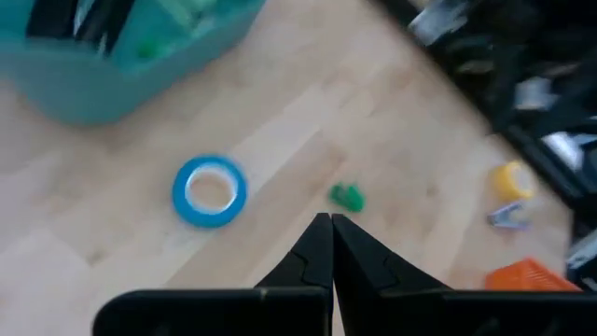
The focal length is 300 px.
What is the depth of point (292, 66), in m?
0.38
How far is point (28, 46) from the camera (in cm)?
15.3
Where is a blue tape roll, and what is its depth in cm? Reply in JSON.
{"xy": [203, 217], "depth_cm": 24.9}
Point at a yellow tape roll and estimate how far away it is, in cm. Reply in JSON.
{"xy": [513, 175], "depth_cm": 45.6}
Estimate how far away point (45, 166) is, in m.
0.23
